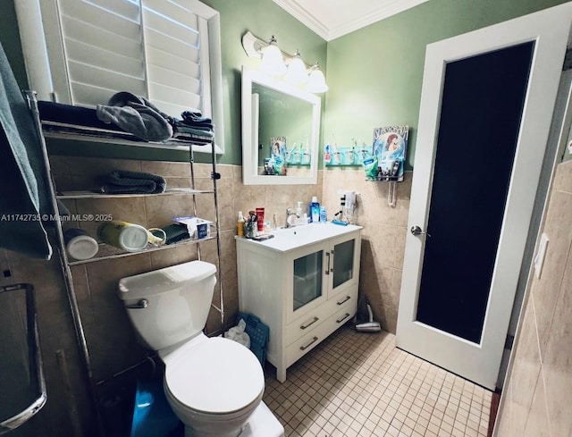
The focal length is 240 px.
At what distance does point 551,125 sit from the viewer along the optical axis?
1179 millimetres

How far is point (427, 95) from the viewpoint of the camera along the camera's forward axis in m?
1.50

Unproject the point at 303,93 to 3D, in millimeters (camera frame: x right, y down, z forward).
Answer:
(138, -994, 1916)

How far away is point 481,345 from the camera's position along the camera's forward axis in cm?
148

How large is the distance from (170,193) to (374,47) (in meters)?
1.79

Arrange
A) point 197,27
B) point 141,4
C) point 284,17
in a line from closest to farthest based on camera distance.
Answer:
point 141,4 < point 197,27 < point 284,17

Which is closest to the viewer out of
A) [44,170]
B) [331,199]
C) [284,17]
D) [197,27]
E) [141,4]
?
[44,170]

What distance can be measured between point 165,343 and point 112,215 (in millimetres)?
678

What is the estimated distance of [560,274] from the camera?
50 centimetres

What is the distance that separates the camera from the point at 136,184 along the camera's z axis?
1.01 meters

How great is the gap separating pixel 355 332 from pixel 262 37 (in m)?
2.32

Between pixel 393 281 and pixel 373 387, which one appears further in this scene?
pixel 393 281

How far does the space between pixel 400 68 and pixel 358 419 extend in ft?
7.27

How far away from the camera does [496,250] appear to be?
1.41 metres

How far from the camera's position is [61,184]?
101 centimetres

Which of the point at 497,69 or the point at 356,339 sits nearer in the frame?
the point at 497,69

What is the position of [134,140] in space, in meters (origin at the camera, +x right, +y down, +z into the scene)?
(-0.67, -0.34, 1.06)

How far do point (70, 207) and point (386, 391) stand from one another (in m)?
1.94

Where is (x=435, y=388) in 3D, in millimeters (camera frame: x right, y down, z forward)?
(934, 1060, 1506)

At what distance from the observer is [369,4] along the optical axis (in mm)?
1666

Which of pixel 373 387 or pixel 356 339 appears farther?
pixel 356 339

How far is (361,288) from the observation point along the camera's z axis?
2123 mm

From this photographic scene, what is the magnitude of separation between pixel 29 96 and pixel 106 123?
19cm
